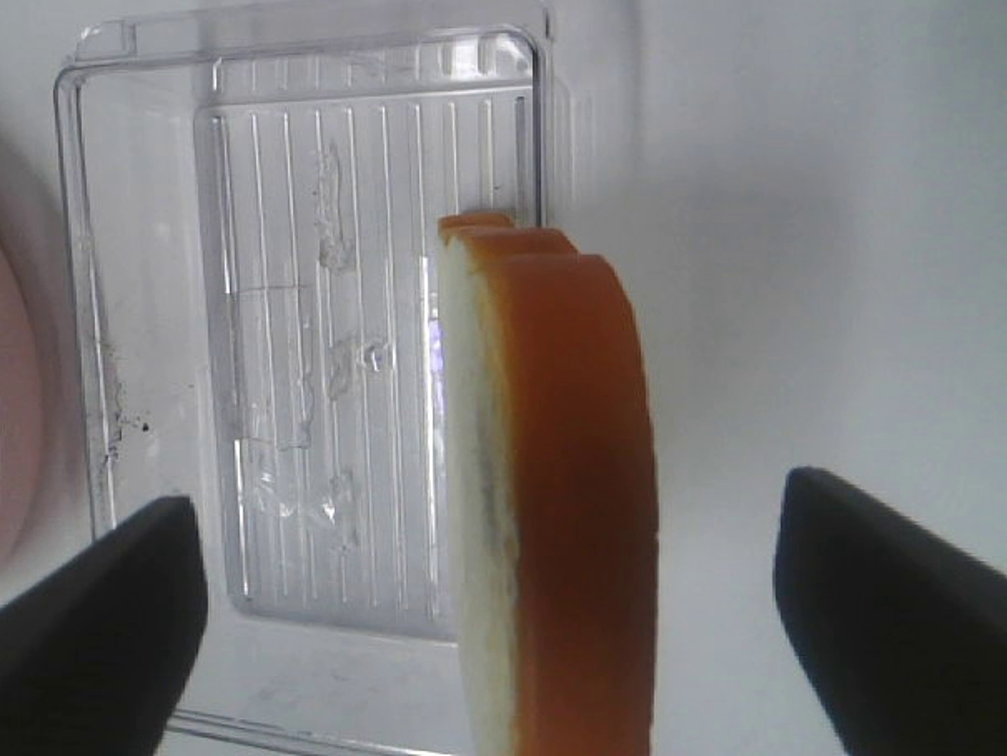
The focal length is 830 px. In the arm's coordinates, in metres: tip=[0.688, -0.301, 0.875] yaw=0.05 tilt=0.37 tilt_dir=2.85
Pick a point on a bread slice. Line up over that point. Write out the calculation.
Bread slice: at (548, 490)
Where the gripper would land: (488, 525)
Gap right in the image: about 0.012 m
Gap up in the image: about 0.012 m
Image right, in the arm's axes = (cos(yaw), sin(yaw)) = (cos(0.05), sin(0.05)) = (0.999, 0.050)
Image up, in the arm's axes = (-sin(yaw), cos(yaw)) = (-0.050, 0.999)
Move = gap right * image right + gap up * image up = 0.012 * (0.999, 0.050) + 0.012 * (-0.050, 0.999) = (0.011, 0.013) m
Target = tip + move = (0.688, -0.301) + (0.011, 0.013) = (0.699, -0.288) m
Length of the move = sqrt(0.011^2 + 0.013^2) = 0.017 m
Lined up before the move (within 0.02 m)? 0.017 < 0.02, so yes
